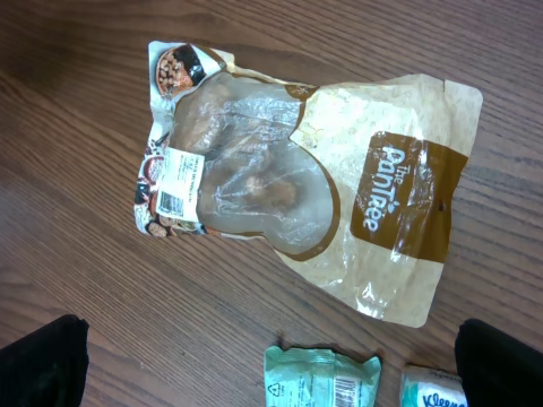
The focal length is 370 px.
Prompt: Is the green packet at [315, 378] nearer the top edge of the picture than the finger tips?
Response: No.

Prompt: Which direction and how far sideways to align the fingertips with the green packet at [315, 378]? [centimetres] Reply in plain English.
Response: The horizontal offset in the image from the tool tip to the green packet at [315, 378] is 2.3 cm right.

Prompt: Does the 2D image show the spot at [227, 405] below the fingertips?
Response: Yes.

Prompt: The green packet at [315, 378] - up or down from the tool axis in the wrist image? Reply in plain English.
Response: As shown by the wrist cam, the gripper reaches the green packet at [315, 378] in aim by moving down.

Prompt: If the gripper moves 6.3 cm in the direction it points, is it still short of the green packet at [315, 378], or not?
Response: yes

